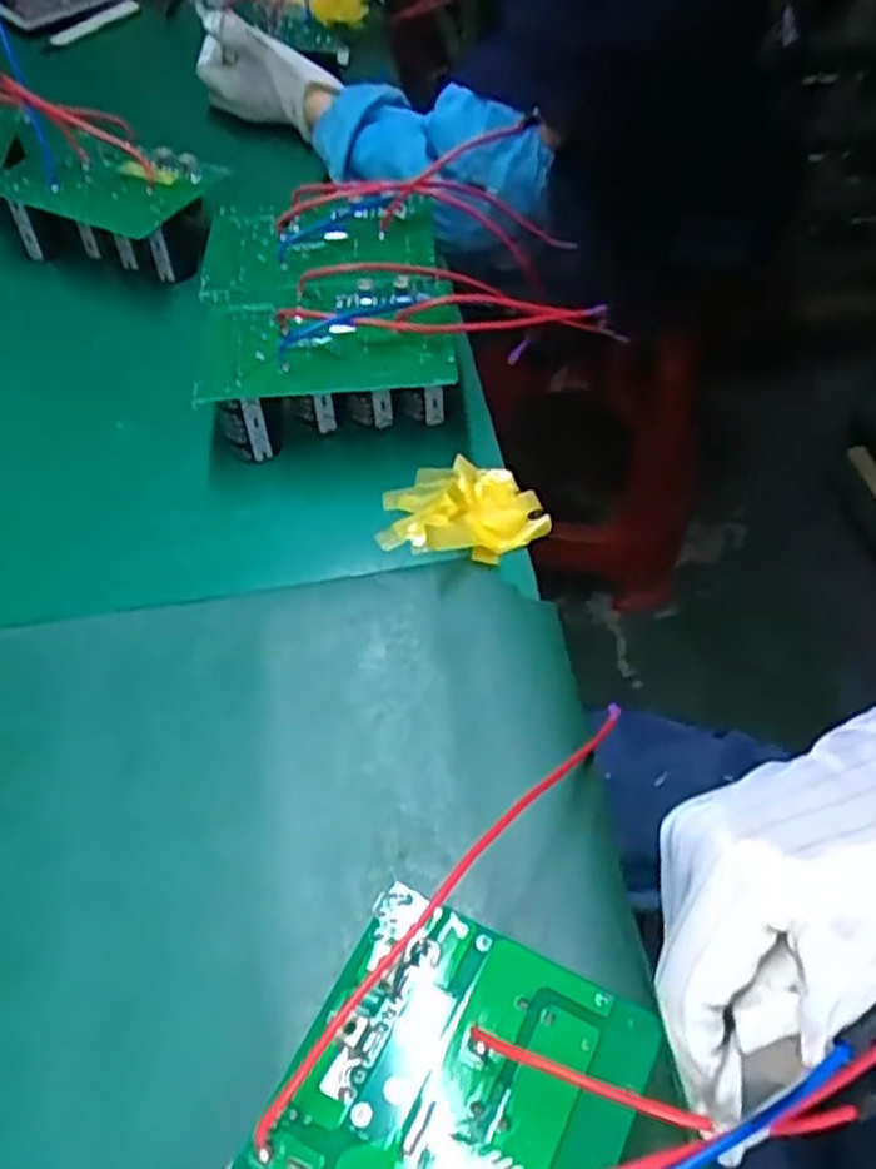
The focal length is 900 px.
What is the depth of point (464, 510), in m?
0.517
